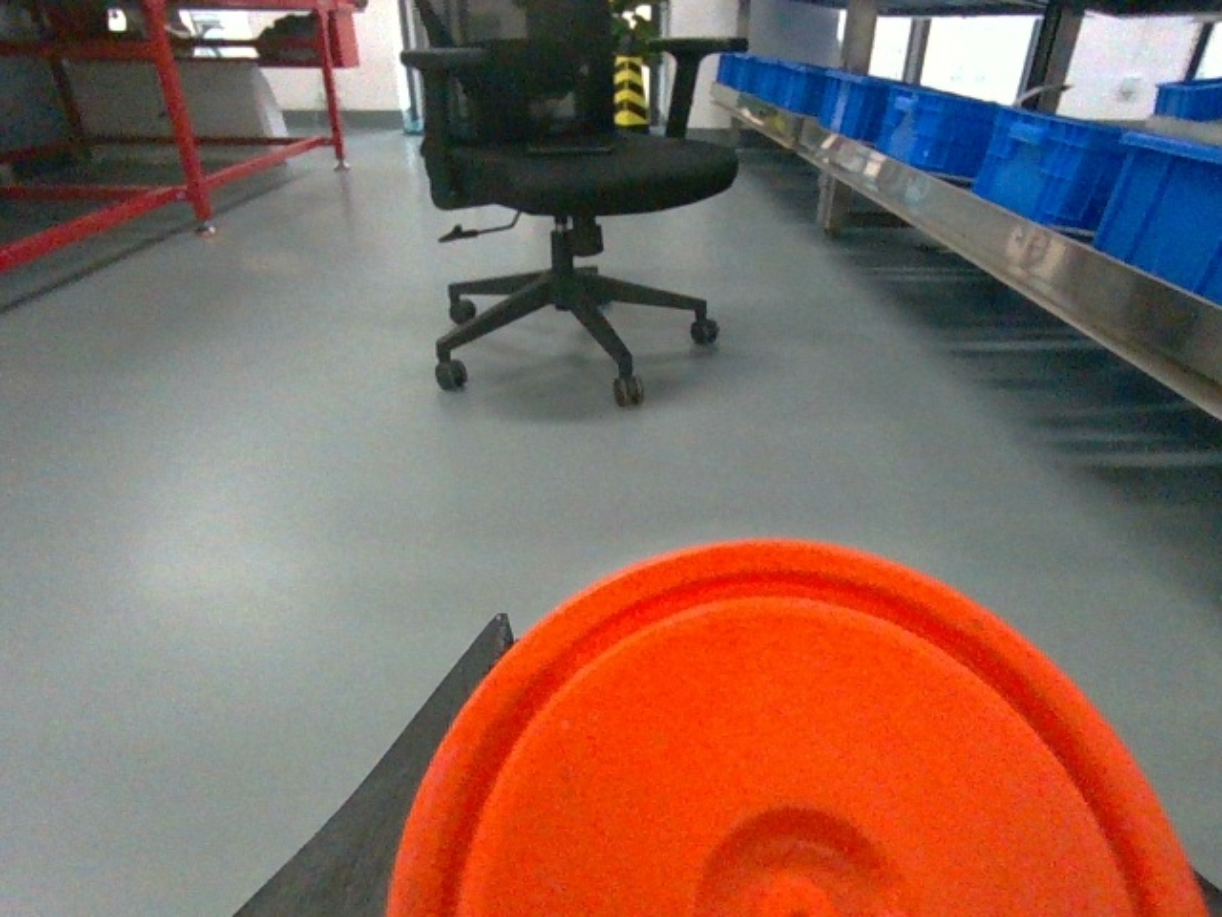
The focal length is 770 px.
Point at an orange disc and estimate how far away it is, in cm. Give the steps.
Position in the image: (753, 726)
Edge pixels: (453, 728), (1108, 728)
Size in the image = 1108 − 453 = 655 px
Real size ≈ 6.1 cm
Distance = focal length × real size / size in the image = 770 × 6.1 / 655 = 7.2 cm
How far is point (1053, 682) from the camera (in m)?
0.070
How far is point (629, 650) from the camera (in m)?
0.074
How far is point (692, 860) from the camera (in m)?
0.069
